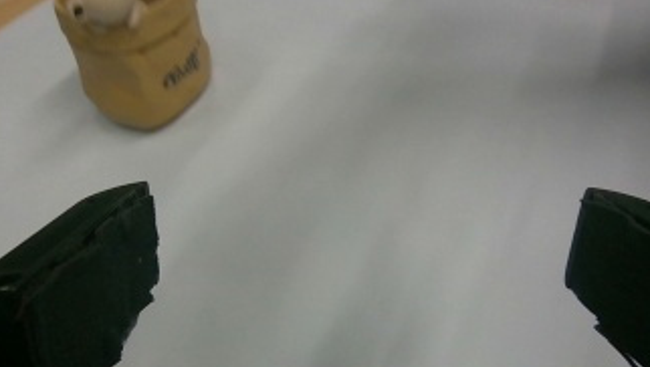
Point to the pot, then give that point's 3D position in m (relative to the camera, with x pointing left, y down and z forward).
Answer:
(140, 57), at (0.103, -0.071, 0.244)

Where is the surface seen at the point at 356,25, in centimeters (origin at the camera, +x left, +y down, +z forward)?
(-2.5, -12.9, 35.7)

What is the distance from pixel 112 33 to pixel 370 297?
19.3 cm

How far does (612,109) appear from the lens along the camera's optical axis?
1.009ft

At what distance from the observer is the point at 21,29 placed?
0.35m

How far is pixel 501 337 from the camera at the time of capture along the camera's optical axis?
213 mm

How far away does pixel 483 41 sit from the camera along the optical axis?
0.35m

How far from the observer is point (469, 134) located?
0.954 feet

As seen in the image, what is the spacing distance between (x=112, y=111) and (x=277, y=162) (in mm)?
109

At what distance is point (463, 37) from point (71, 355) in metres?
0.35

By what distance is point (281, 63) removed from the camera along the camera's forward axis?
328 mm

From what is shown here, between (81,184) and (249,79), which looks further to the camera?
(249,79)

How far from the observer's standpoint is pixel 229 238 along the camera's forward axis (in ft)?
0.79

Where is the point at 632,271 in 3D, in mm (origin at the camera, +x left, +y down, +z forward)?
(-52, 15, 74)

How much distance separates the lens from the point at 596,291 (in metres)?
0.08

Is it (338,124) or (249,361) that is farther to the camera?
(338,124)

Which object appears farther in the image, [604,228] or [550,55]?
[550,55]
